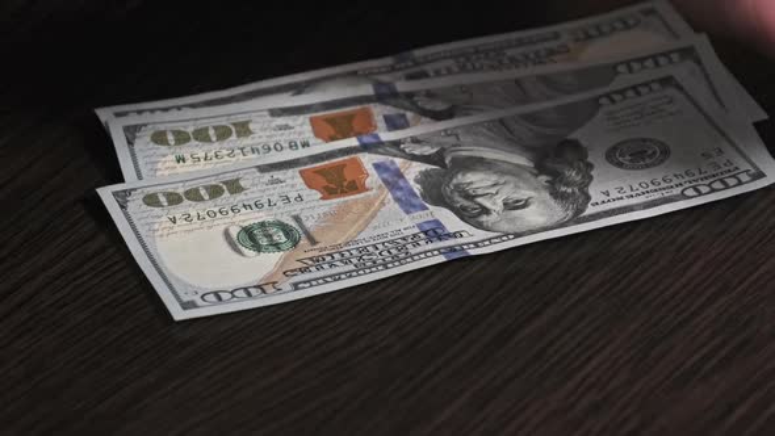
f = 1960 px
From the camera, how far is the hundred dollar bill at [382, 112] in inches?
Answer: 19.6
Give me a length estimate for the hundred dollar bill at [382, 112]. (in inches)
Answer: 6.0
